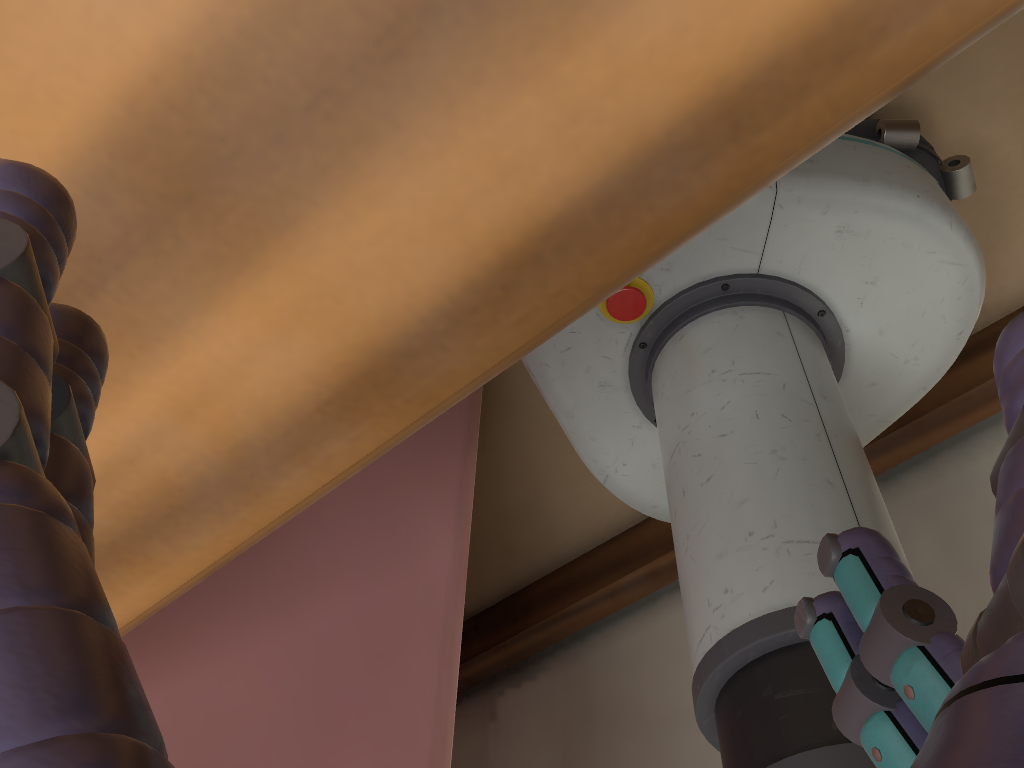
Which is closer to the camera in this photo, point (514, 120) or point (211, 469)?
point (514, 120)

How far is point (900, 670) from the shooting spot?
0.434ft

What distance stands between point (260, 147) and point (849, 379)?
762 millimetres

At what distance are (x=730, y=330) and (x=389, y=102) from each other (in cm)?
62.4

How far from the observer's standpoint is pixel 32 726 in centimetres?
4.2

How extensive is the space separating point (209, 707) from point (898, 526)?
0.845 metres

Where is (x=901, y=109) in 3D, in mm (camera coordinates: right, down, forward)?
(393, -277, 974)

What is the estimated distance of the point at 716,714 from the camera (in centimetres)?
57.7

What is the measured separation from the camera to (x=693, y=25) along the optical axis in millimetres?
167

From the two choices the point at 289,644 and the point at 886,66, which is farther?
the point at 289,644

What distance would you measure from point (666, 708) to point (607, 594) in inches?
6.99

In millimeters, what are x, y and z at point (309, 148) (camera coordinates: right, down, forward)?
(-38, -45, 183)

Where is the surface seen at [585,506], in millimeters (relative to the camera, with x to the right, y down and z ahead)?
(101, 168, 1327)

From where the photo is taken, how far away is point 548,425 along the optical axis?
1.240m

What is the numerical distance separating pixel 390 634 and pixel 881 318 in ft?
1.579

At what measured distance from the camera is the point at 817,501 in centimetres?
61.2

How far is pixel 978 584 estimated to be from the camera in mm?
1011

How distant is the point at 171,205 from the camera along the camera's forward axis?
19.1 cm

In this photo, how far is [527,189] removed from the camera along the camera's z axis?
18.7cm

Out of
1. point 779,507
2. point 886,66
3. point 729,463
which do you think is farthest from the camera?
point 729,463

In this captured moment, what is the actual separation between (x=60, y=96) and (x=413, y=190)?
6.7 centimetres

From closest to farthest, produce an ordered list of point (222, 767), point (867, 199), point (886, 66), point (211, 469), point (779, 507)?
point (886, 66) → point (211, 469) → point (222, 767) → point (779, 507) → point (867, 199)

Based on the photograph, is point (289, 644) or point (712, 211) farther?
point (289, 644)
